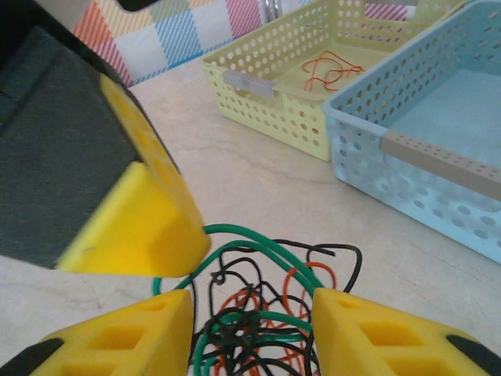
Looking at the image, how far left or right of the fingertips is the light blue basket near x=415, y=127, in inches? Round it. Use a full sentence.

Relative to the jaws, the side-to-side position of the light blue basket near x=415, y=127 is 7 inches right.

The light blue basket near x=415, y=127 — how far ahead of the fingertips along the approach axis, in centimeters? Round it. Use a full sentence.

The forward distance from the fingertips along the gripper's pointing direction to the light blue basket near x=415, y=127 is 27 centimeters.

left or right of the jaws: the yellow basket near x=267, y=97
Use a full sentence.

The lateral correction needed for the yellow basket near x=267, y=97 is to the right.

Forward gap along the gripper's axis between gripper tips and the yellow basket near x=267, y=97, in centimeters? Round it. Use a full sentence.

Counting only the direction the gripper points, the yellow basket near x=267, y=97 is ahead of the jaw tips by 26 centimeters.

